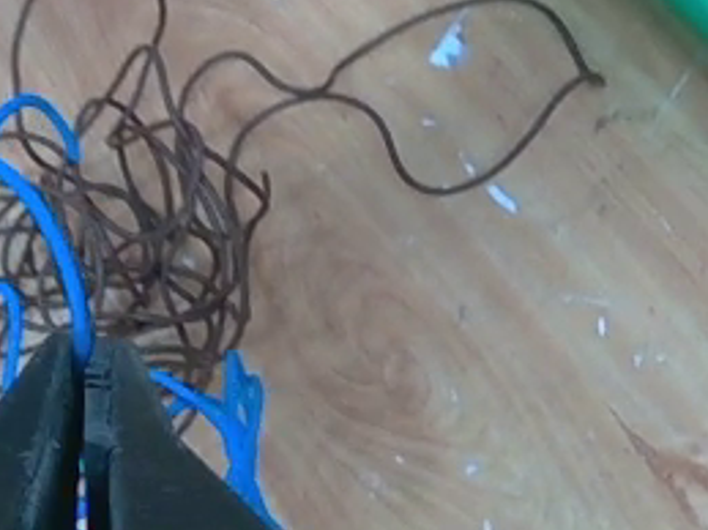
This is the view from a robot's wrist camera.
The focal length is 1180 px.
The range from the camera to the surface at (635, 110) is 0.30 metres.
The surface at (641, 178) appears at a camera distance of 0.30 metres.
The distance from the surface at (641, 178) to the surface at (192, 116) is 0.11 metres.
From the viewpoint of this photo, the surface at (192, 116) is 0.31 metres away.
